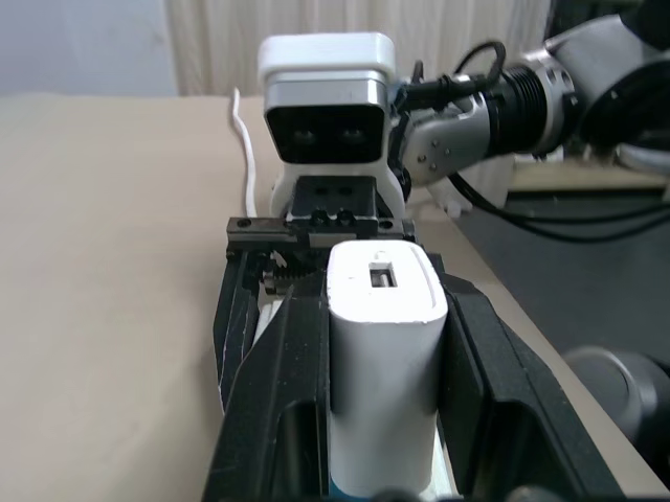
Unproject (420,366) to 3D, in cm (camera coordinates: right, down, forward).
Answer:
(1.5, 2.0, 7.3)

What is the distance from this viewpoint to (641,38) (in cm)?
24.1

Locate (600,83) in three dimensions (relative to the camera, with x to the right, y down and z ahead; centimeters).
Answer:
(16.1, -10.4, 24.8)

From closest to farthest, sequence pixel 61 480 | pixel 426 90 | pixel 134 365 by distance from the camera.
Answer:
pixel 61 480, pixel 134 365, pixel 426 90

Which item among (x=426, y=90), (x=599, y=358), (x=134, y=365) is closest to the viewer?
(x=134, y=365)

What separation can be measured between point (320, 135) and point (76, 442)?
0.441 feet

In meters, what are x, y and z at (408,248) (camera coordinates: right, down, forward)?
(0.017, -0.001, 0.096)

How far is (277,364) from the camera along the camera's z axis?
0.064m

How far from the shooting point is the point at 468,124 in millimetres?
248

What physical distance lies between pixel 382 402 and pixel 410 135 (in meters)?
0.194

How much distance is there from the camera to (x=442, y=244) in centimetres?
26.4

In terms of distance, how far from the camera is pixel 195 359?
0.564 feet

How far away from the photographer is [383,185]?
0.180 meters

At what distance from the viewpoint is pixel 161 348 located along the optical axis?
0.578ft

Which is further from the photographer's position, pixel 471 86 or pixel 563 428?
pixel 471 86

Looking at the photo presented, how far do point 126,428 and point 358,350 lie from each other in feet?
0.375

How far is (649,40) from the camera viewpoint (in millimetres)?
238

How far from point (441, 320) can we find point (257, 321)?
8.9 cm

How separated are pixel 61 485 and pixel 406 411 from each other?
11.7 centimetres

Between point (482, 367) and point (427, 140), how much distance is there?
204 millimetres

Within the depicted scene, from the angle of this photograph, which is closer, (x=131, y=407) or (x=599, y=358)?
(x=131, y=407)

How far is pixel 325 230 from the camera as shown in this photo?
158 mm

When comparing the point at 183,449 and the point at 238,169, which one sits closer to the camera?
the point at 183,449
